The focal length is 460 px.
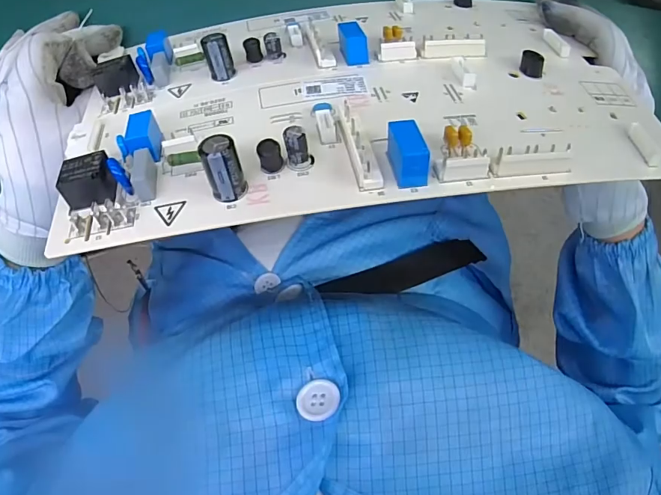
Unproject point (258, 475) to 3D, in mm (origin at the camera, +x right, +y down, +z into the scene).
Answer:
(-27, 97, 179)

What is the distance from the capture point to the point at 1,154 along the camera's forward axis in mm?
198

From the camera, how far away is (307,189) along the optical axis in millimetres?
162

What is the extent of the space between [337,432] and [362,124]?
130mm

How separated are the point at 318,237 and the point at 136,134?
0.202m

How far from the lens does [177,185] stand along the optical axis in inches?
6.58

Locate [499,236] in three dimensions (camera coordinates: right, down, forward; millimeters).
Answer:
(183, -15, 471)

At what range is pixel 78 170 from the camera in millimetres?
155

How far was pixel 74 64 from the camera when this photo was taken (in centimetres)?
20.5

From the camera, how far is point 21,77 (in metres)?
0.187

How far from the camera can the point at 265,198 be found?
0.161 metres

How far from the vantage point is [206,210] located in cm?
15.9

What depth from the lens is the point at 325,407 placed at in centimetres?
19.8

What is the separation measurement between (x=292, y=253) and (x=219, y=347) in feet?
0.449

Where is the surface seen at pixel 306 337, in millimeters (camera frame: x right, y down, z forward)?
(-11, 43, 222)

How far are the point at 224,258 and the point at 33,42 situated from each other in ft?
0.735

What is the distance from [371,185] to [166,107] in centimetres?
10.8
